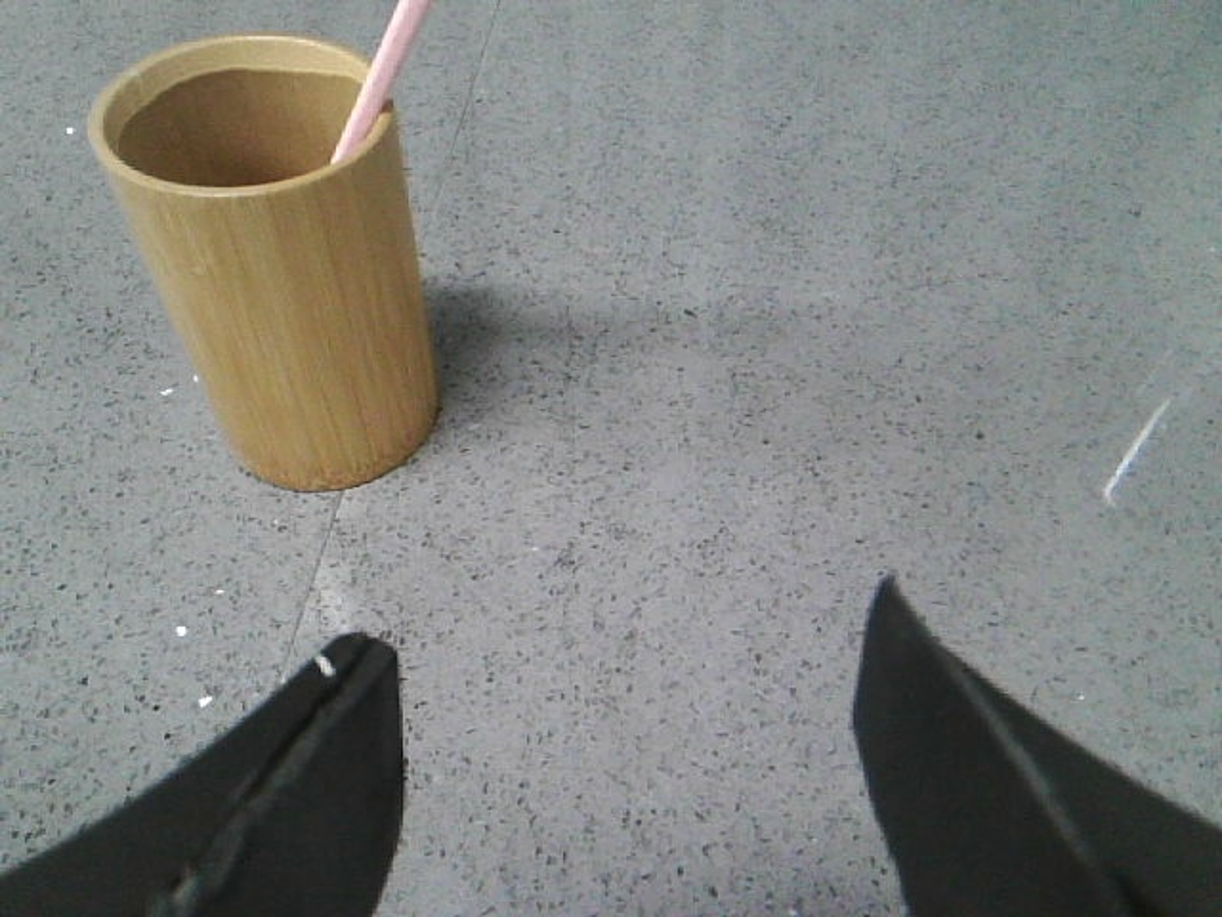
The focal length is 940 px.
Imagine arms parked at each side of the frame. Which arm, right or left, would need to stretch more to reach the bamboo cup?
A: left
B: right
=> B: right
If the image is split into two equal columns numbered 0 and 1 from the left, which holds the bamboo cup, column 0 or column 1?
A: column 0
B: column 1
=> A: column 0
